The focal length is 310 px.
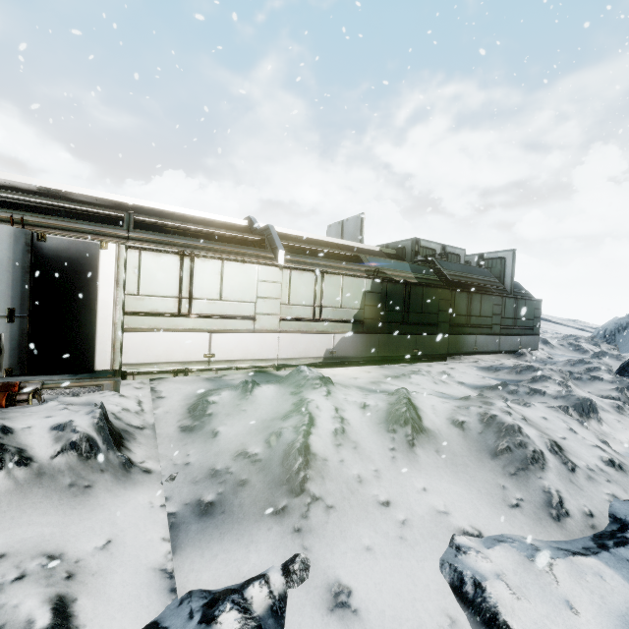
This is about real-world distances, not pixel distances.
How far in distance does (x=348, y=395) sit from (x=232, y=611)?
13.1 ft

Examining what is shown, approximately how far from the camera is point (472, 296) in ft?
42.3

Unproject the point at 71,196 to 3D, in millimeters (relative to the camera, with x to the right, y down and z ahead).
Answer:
(-6381, -3107, 8250)

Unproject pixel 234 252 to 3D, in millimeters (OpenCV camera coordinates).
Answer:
(-2109, -1643, 8281)

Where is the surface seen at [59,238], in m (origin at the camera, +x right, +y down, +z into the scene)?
(-5.01, -1.50, 6.18)

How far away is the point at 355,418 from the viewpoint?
5473 millimetres

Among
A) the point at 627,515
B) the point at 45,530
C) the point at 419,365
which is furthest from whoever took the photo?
the point at 419,365

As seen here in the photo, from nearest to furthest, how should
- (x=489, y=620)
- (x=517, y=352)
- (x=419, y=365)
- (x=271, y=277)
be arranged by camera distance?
(x=489, y=620), (x=271, y=277), (x=419, y=365), (x=517, y=352)

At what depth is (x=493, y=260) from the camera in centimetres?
1577

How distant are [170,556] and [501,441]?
502cm

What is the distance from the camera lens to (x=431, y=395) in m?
6.88

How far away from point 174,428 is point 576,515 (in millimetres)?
5939

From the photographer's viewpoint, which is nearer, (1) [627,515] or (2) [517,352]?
(1) [627,515]

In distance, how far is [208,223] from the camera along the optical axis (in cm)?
994

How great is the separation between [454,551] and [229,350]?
236 inches

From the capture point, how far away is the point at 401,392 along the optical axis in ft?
20.7

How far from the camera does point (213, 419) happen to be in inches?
207

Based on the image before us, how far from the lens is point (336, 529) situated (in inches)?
138

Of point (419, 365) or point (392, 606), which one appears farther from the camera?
point (419, 365)

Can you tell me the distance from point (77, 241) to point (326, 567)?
7.08 metres

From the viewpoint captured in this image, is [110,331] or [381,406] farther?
[110,331]

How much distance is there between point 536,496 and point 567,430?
7.93ft

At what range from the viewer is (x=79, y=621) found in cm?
240
